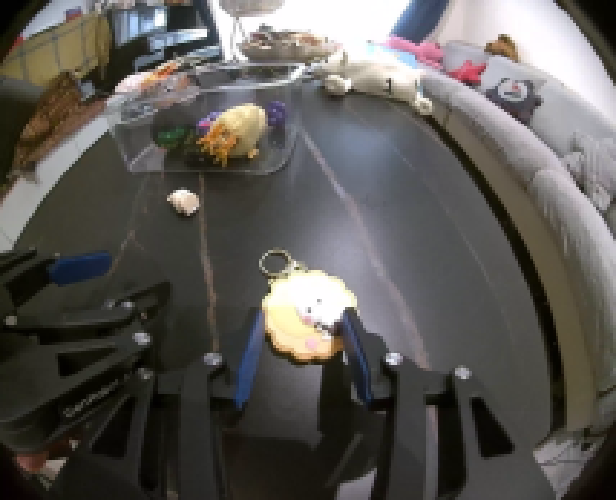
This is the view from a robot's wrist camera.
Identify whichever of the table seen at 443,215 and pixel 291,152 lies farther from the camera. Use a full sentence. Depth comparison of the table seen at 443,215 and pixel 291,152: the farther is pixel 291,152.
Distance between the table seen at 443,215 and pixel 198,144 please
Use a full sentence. The distance separating the table seen at 443,215 and pixel 198,144 is roughly 257mm.
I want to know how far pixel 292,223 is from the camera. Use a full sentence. The camera is separated from pixel 292,223 by 188mm.
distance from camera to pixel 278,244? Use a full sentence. The distance from the camera to pixel 278,244 is 175mm.
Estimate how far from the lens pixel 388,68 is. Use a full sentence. The camera is separated from pixel 388,68 by 400mm.
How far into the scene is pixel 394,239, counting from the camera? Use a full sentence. The depth at pixel 394,239 is 183mm.
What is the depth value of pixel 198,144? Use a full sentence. The depth at pixel 198,144 is 207mm.
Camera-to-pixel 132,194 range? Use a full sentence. The camera is separated from pixel 132,194 by 212mm.
